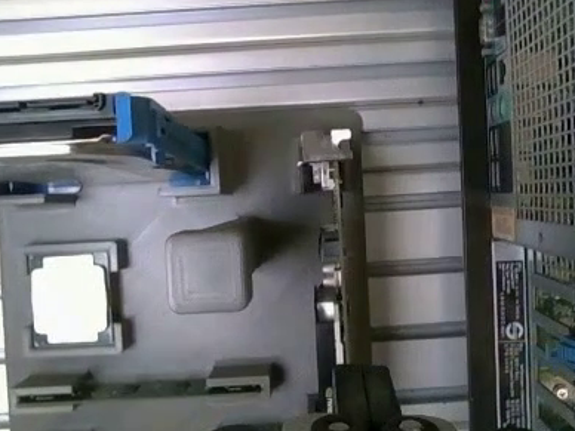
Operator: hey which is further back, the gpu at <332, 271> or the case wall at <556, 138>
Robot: the gpu
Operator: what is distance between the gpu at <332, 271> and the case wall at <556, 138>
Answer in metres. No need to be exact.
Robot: 0.12 m
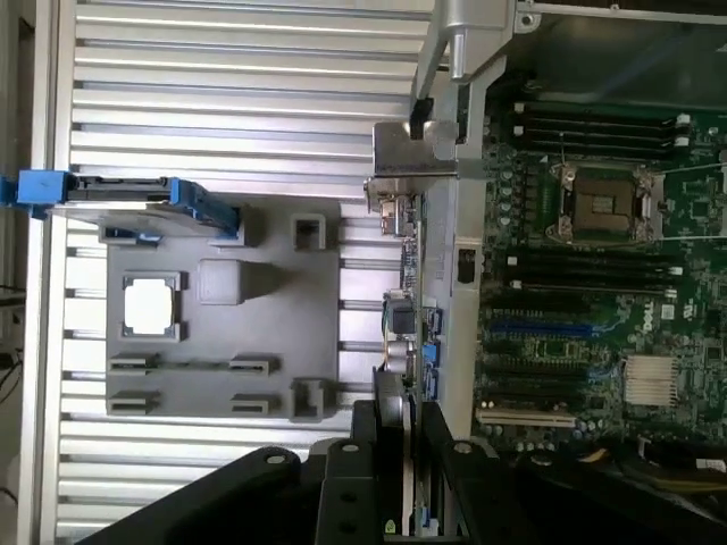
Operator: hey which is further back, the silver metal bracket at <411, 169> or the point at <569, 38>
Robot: the point at <569, 38>
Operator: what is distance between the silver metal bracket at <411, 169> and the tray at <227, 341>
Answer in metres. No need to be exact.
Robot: 0.33 m
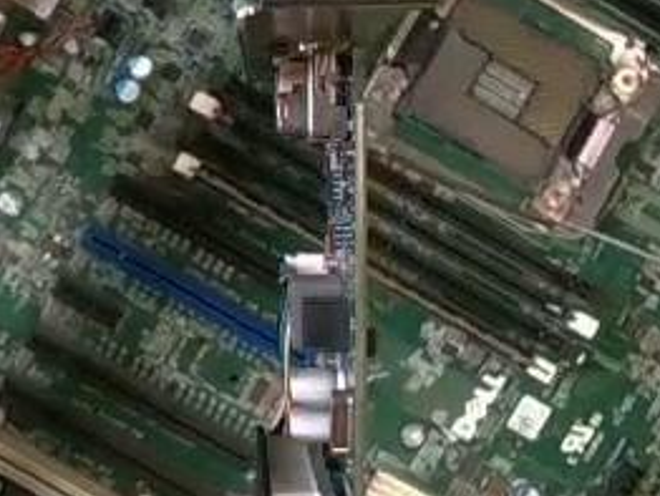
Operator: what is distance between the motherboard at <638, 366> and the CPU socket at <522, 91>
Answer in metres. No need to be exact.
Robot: 0.10 m
